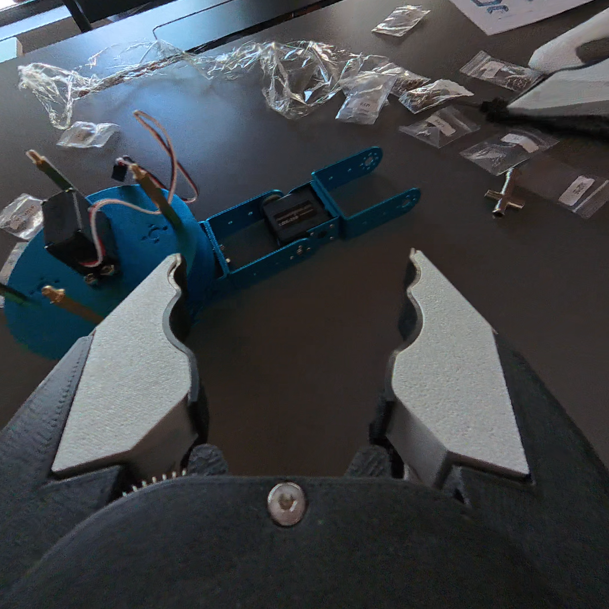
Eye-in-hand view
Operator: How far do you reckon the cross wrench located at [503, 193] is from the blue round plate located at [146, 226]? I need it in millimetres. Answer in a sentence.
Robot: From the cross wrench located at [503, 193] to the blue round plate located at [146, 226] it is 254 millimetres.
Operator: The cross wrench located at [503, 193]: less than 100 millimetres from camera?
Robot: no
Operator: Can you tell if point [12, 379] is closer to the camera than the black servo located at [75, 231]?
Robot: no
Operator: How far away from the viewer does the blue round plate located at [146, 226] sit? I need it in millimetres. Answer in a sentence.
Robot: From the viewpoint of this photo, the blue round plate located at [146, 226] is 198 millimetres away.
Operator: How far into the scene is point [380, 108], counting from the camera? I need it in millimetres. Answer in a sentence.
Robot: The camera is separated from point [380, 108] by 292 millimetres.
Operator: the depth at the dark table located at [329, 331]? I need it in millimetres. Answer in a sentence.
Robot: The dark table located at [329, 331] appears at a camera distance of 218 millimetres.
